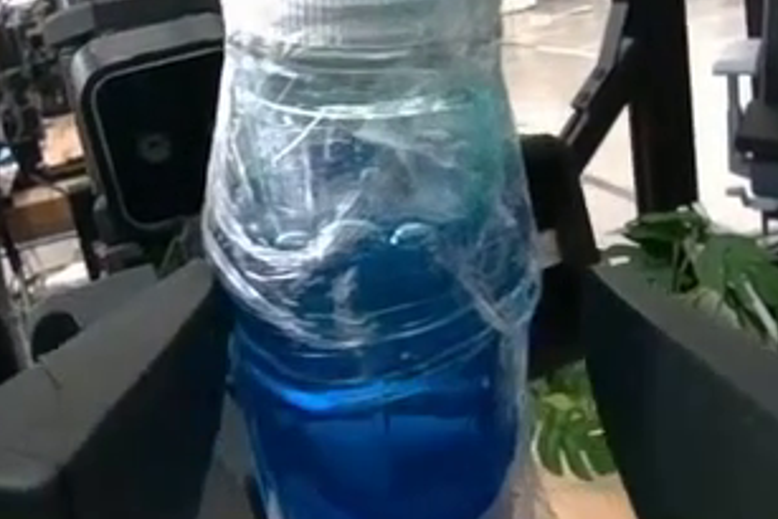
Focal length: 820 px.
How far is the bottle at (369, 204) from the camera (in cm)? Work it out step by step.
Real size: about 3.9 cm
Endpoints: (205, 213), (527, 196)
Apparent size = sqrt((527 - 205)^2 + (213 - 196)^2) = 322 px
Distance = focal length * real size / apparent size = 820 * 3.9 / 322 = 9.9 cm
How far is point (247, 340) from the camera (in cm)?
9.7
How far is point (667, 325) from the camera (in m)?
0.09
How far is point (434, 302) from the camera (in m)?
0.09
